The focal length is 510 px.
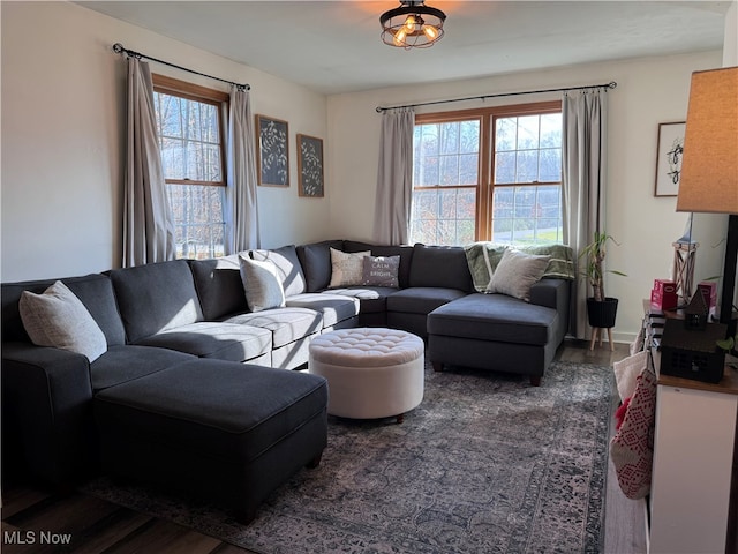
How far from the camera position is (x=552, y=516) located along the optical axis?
202 centimetres

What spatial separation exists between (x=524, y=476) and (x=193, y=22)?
338 centimetres

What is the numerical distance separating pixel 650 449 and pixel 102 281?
2866mm

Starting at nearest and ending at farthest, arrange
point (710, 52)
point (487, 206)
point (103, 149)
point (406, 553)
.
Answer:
1. point (406, 553)
2. point (103, 149)
3. point (710, 52)
4. point (487, 206)

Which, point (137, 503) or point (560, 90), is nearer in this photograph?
point (137, 503)

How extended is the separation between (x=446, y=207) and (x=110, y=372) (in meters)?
3.65

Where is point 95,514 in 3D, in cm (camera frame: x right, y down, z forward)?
(-111, 96, 205)

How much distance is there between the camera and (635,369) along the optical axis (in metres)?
1.96

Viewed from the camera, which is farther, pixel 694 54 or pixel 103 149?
pixel 694 54

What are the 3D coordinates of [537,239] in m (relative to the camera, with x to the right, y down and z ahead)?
(1.60, -0.36, 4.79)

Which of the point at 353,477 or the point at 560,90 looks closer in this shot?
the point at 353,477

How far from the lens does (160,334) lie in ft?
10.3

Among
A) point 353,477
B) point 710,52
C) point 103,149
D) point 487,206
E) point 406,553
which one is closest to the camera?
point 406,553

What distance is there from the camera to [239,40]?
3.74 m

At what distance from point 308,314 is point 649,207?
121 inches

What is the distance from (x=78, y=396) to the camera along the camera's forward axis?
218 cm

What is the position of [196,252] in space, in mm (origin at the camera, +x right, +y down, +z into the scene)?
(-1385, -199, 4066)

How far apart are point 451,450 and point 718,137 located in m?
1.82

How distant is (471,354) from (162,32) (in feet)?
10.4

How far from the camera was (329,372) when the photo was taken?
2.84 metres

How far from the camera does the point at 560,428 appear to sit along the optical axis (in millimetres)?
2816

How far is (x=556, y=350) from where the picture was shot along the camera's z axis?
4113 millimetres

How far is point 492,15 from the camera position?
3.23 metres
